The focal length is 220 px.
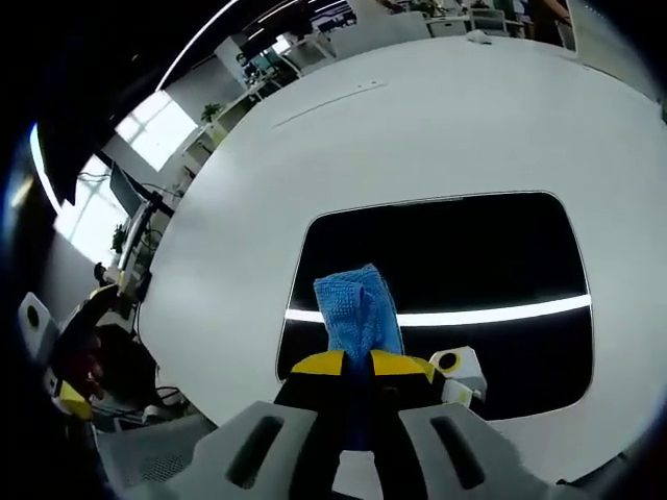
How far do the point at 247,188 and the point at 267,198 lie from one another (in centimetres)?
8.2

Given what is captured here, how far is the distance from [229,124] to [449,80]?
400.5 centimetres

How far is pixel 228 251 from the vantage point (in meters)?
0.261

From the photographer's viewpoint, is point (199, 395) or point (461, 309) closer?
point (461, 309)

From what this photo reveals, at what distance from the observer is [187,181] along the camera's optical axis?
378.7 cm

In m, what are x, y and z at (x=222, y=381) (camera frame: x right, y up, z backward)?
(-0.127, -0.131, -0.170)

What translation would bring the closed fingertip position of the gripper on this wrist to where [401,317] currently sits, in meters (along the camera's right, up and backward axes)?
(0.023, 0.016, -0.002)

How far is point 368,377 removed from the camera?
8.9 cm

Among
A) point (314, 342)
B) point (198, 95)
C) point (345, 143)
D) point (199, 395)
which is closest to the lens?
point (314, 342)

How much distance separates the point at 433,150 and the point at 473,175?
5.4 cm

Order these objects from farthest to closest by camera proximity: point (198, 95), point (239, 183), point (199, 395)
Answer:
point (198, 95) > point (239, 183) > point (199, 395)

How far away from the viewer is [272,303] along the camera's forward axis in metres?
0.187

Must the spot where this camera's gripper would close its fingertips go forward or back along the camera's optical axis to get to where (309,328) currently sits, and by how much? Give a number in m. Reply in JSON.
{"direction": "forward", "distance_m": 0.028}

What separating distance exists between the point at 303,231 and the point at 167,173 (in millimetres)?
5264

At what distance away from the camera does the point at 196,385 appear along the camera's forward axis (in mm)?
182

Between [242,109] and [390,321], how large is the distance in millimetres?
4418

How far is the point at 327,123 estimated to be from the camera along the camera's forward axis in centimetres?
32.1

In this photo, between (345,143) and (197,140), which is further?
(197,140)

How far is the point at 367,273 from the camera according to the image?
12.9 cm

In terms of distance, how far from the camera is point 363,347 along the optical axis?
102 mm

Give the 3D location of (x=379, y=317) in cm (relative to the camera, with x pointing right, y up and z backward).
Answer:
(1.9, -3.5, -11.7)

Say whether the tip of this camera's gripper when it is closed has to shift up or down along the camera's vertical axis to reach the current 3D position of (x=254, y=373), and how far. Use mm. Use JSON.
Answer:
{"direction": "down", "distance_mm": 50}

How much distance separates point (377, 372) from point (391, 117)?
296mm

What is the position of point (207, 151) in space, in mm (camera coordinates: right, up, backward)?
(-3051, 2257, -3753)

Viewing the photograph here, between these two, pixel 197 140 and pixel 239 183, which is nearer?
pixel 239 183

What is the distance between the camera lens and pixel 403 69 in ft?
1.156

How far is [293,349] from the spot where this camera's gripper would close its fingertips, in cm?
6.0
